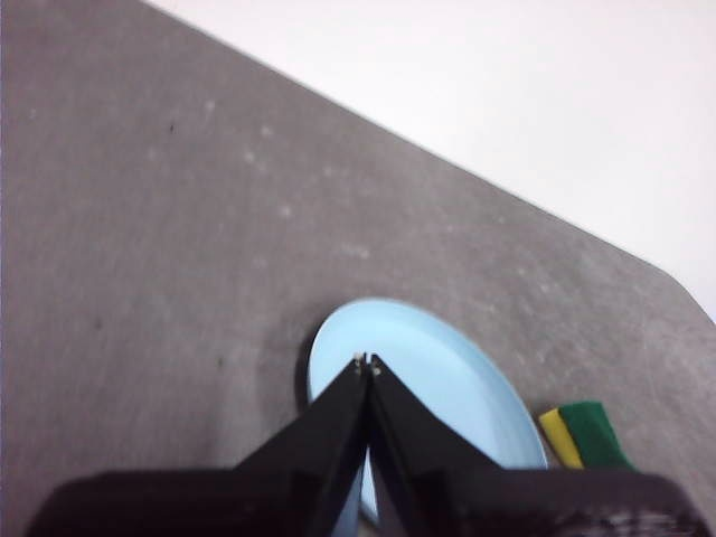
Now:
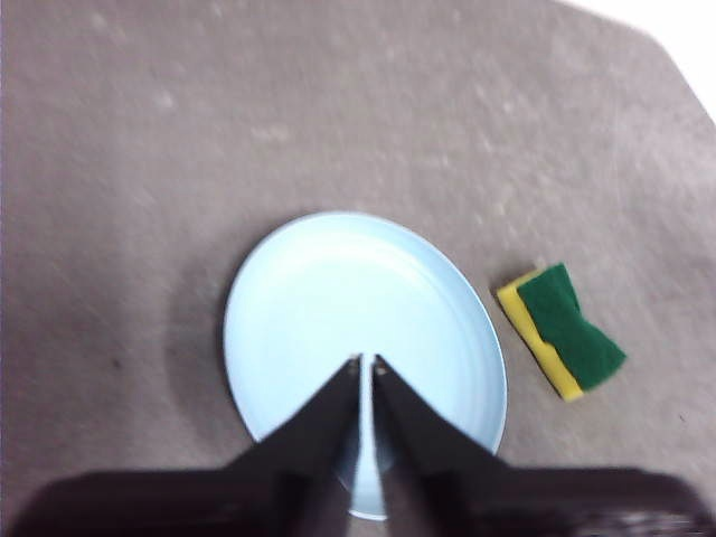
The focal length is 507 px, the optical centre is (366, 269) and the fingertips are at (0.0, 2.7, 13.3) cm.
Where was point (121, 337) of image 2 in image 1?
[227, 345]
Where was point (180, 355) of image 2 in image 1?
[268, 374]
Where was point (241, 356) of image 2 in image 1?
[316, 388]
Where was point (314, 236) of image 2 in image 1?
[379, 315]
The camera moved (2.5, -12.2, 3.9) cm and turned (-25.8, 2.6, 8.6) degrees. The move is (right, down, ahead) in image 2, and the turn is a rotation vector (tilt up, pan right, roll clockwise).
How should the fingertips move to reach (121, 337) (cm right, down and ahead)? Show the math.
Match in image 1: (227, 345)
Lens distortion: small
Without the rotation = (227, 345) rotated by (25.8, -2.6, -8.6) degrees = (193, 135)
Parallax in y = 135 − 337 = -202 px
Pixels from centre = 135 − 269 = -134 px
Depth = (focal length × move down − pixels from centre × move ahead) / parallax = (507 × (-12.2) − (-134) × 3.9) / (-202) = (-6185.4 − (-522.6)) / (-202) = -5662.8 / (-202) = 28.0 cm
Right of the camera = (x − centre x) × depth / focal length = (121 − 366) × 28.0 / 507 = -13.5 cm
Down from the camera = (y − centre y) × depth / focal length = (337 − 269) × 28.0 / 507 = 3.8 cm
Offset = (right, down, depth) − fingertips = (-13.5, 3.8, 28.0) − (0.0, 2.7, 13.3) = (-13.5, 1.1, 14.7) cm
If I closed now, would that point be between the fingertips? no
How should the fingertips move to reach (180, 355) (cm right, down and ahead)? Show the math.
Match in image 1: (268, 374)
Lens distortion: small
Without the rotation = (268, 374) rotated by (25.8, -2.6, -8.6) degrees = (243, 158)
Parallax in y = 158 − 355 = -197 px
Pixels from centre = 158 − 269 = -111 px
Depth = (focal length × move down − pixels from centre × move ahead) / parallax = (507 × (-12.2) − (-111) × 3.9) / (-197) = (-6185.4 − (-432.9)) / (-197) = -5752.5 / (-197) = 29.2 cm
Right of the camera = (x − centre x) × depth / focal length = (180 − 366) × 29.2 / 507 = -10.7 cm
Down from the camera = (y − centre y) × depth / focal length = (355 − 269) × 29.2 / 507 = 5.0 cm
Offset = (right, down, depth) − fingertips = (-10.7, 5.0, 29.2) − (0.0, 2.7, 13.3) = (-10.7, 2.3, 15.9) cm
If I closed now, would that point be between the fingertips? no
